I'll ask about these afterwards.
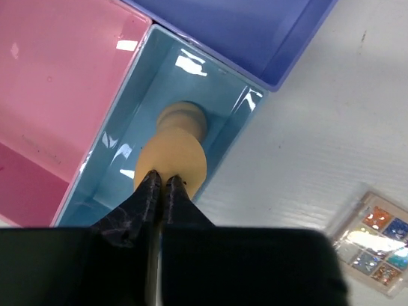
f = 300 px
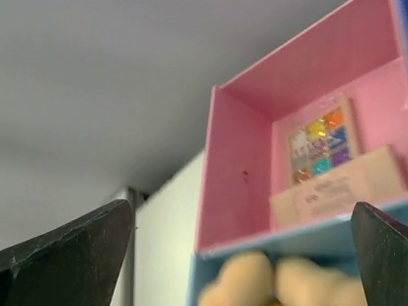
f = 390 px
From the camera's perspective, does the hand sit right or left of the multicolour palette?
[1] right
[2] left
2

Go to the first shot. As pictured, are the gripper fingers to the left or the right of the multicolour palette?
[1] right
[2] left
2

